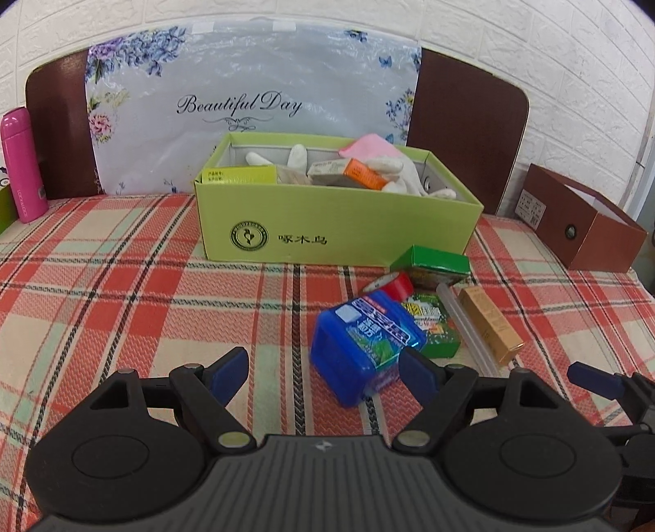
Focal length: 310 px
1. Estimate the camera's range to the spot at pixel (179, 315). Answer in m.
0.237
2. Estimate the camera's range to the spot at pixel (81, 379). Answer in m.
0.172
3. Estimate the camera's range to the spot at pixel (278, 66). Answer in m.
0.319
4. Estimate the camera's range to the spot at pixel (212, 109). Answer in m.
0.346
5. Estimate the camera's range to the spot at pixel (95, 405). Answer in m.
0.064
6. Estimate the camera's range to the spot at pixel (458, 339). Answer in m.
0.233
